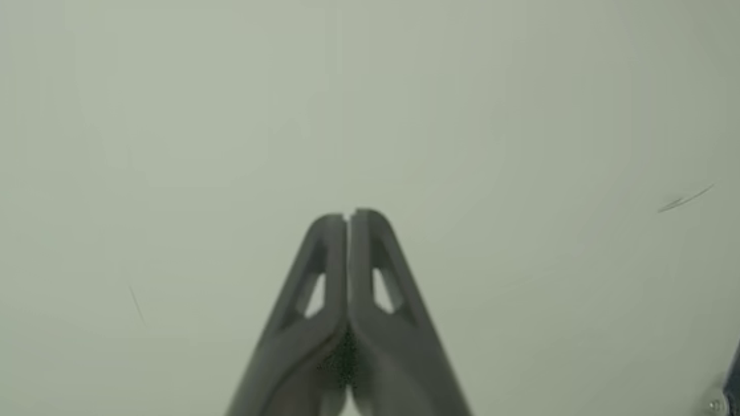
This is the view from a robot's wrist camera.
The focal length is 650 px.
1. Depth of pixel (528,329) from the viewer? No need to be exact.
95 centimetres
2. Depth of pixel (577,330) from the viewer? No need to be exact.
95 centimetres
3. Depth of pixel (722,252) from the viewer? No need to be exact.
89 centimetres
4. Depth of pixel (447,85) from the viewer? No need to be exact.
77 centimetres
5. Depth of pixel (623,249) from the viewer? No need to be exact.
88 centimetres
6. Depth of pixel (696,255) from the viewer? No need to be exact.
89 centimetres
